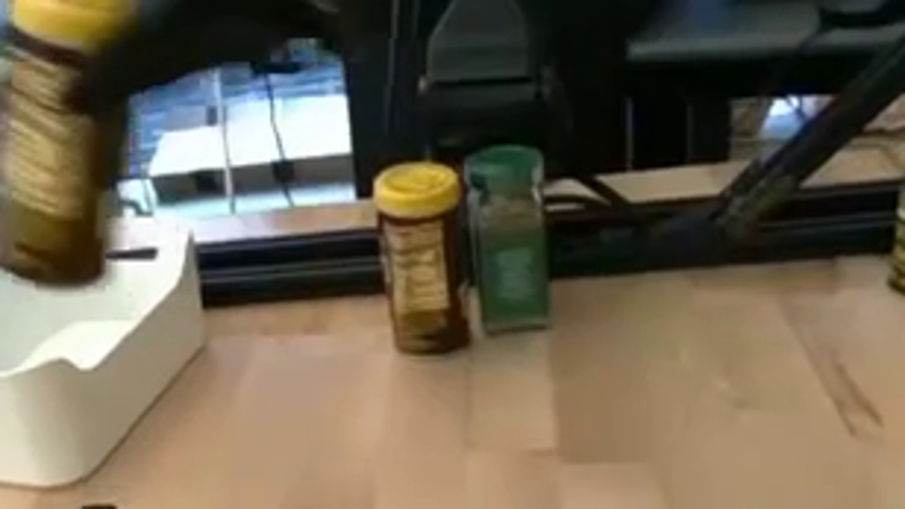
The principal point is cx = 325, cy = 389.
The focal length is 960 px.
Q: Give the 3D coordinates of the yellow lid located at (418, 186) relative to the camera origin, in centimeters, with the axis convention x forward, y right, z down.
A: 54.2, 5.3, -11.5
